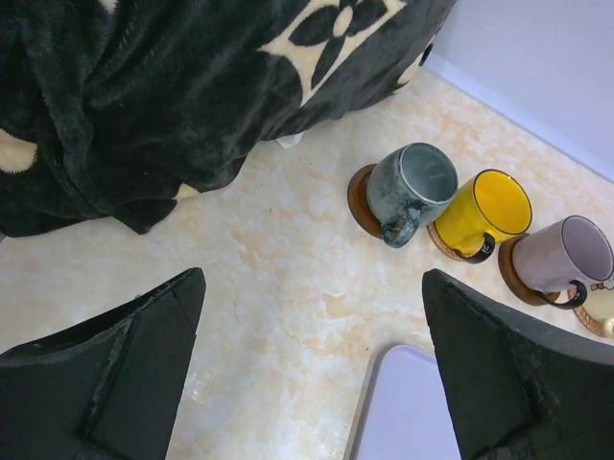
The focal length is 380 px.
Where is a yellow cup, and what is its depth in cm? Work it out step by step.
Position in the image: (472, 215)
Edges: (453, 249), (518, 184)
Size in pixels = √((518 - 453)² + (249 - 184)²) = 92 px
True size ≈ 11.6 cm
Depth = focal length × true size / size in pixels = 380 × 11.6 / 92 = 47.9 cm
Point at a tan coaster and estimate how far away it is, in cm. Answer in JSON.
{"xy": [436, 237], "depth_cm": 50.6}
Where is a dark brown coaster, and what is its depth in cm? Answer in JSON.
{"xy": [367, 220], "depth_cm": 47.2}
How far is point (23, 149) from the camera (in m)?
0.255
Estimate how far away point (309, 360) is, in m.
0.394
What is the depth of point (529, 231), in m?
0.583
